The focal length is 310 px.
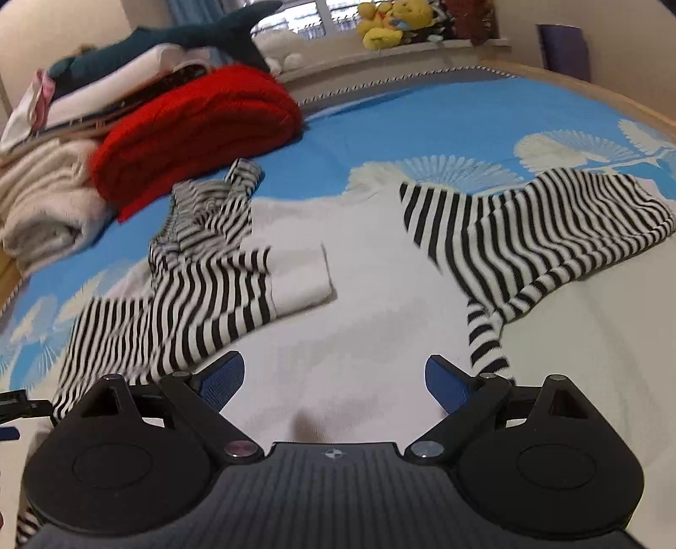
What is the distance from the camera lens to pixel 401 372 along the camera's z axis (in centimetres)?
22.1

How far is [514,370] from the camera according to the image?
0.636ft

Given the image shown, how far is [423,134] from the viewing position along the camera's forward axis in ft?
1.82

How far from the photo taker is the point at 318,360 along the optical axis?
240 millimetres

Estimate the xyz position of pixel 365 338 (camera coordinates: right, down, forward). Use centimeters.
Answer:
(2.3, 4.3, 24.7)

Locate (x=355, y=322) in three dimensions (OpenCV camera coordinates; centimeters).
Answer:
(1.5, 3.2, 25.7)

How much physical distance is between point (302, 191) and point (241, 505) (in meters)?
0.50

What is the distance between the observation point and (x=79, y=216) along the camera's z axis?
65.7 centimetres

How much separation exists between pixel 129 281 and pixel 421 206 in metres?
0.43

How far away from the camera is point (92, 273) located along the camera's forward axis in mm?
561

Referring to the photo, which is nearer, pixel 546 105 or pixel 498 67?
pixel 546 105

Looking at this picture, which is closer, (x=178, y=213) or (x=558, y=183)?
(x=558, y=183)

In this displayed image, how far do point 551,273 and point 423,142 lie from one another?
38.8 centimetres

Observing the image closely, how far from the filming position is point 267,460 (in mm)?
53

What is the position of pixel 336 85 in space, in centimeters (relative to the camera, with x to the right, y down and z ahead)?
(-0.3, -75.3, 102.9)

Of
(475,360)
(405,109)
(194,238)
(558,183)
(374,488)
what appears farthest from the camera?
(405,109)

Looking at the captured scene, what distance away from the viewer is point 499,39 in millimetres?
915

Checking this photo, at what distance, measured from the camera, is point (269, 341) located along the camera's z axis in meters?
0.26

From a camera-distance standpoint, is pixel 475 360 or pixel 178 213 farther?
pixel 178 213

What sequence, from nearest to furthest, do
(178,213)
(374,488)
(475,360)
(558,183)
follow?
(374,488) < (475,360) < (558,183) < (178,213)

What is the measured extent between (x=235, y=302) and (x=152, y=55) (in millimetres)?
795

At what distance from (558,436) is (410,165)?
0.47 m

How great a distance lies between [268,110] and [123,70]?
489 mm
